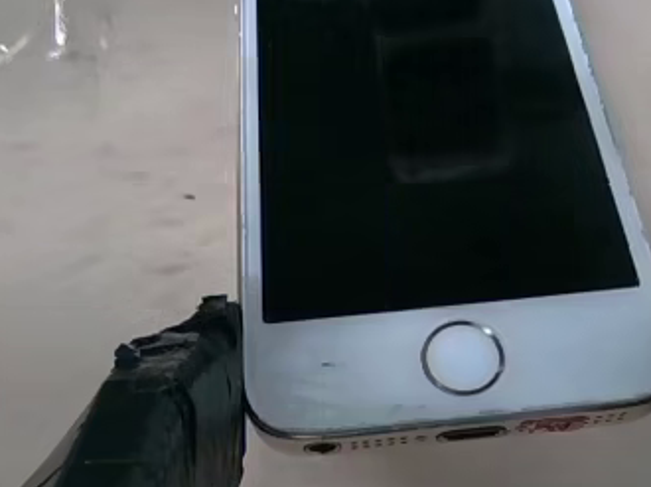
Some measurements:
the home button z distance from camera = 4 in
farther from viewpoint the spot at (x=622, y=194) vs the spot at (x=135, y=83) = the spot at (x=135, y=83)
phone in frame = yes
